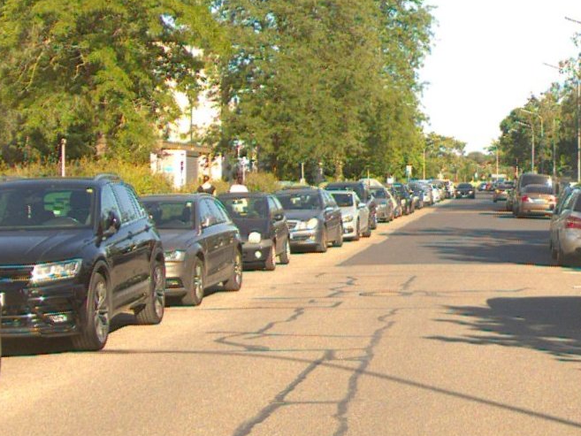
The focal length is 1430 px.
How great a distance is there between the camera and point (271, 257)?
27.2 metres

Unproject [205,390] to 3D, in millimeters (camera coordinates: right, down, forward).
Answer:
(-620, 1222, 10834)

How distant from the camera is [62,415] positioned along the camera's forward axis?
9874 mm

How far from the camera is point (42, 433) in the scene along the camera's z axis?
9110mm

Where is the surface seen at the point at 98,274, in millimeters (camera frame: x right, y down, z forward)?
(-1791, 502, 13804)

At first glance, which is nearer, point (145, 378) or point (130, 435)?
point (130, 435)

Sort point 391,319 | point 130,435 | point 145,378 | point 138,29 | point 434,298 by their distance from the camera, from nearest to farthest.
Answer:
point 130,435 < point 145,378 < point 391,319 < point 434,298 < point 138,29

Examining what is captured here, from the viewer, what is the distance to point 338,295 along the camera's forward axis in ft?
65.9

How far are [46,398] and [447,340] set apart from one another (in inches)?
181

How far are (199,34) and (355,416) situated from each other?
3446cm

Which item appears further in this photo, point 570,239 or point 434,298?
point 570,239

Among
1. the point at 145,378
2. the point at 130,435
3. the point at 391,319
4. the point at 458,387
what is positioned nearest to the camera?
the point at 130,435

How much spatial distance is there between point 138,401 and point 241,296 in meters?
10.2

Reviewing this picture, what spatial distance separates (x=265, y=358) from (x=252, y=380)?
1.57 meters

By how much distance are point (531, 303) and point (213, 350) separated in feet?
19.9

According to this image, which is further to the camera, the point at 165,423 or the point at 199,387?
the point at 199,387

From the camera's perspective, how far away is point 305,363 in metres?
12.1

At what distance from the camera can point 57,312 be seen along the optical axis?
13.2 m

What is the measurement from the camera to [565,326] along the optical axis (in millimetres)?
15197

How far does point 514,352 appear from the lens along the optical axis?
1284 centimetres

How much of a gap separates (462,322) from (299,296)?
485 cm

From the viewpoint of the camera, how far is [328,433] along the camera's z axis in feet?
28.2

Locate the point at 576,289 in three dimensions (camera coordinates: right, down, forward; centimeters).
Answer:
(423, 102, 2093)
